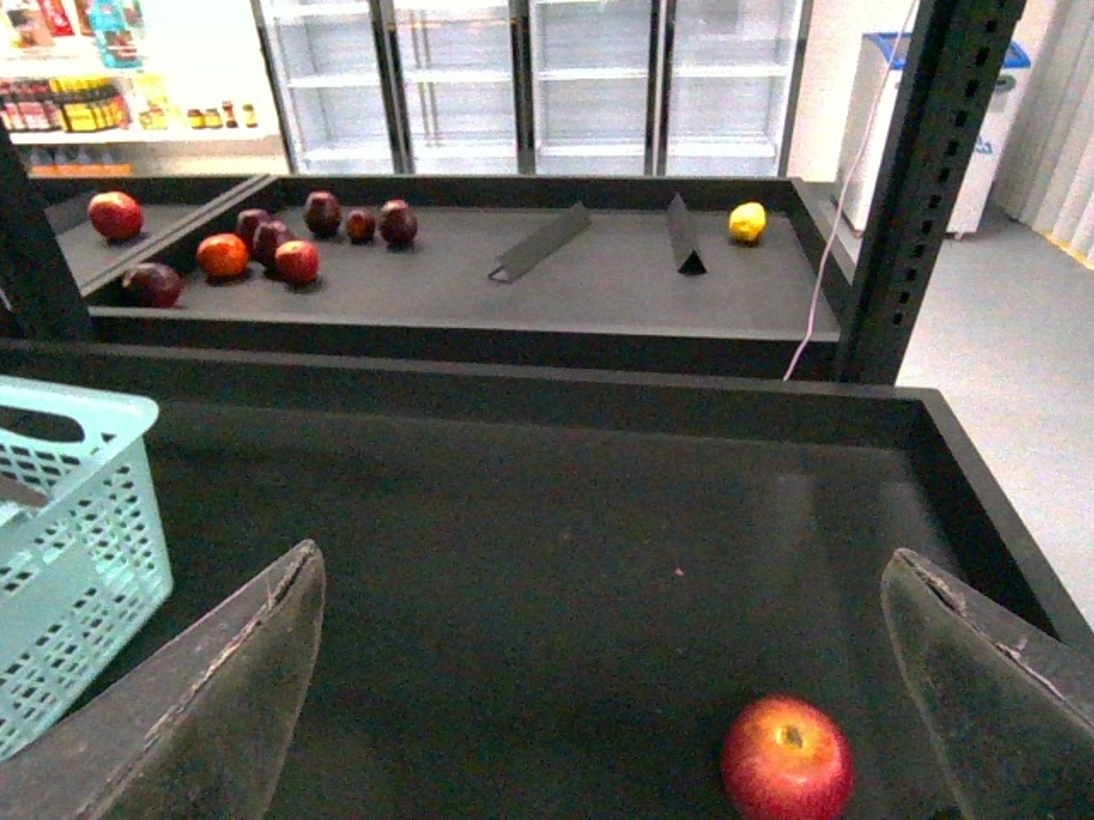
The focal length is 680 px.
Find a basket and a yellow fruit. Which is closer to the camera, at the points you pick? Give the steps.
Basket: pixel (77, 515), depth: about 47.0 cm
Yellow fruit: pixel (747, 221), depth: about 131.0 cm
Depths: 47.0 < 131.0
Closer: basket
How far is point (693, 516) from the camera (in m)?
0.696
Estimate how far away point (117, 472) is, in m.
0.493
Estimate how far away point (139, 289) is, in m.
1.089
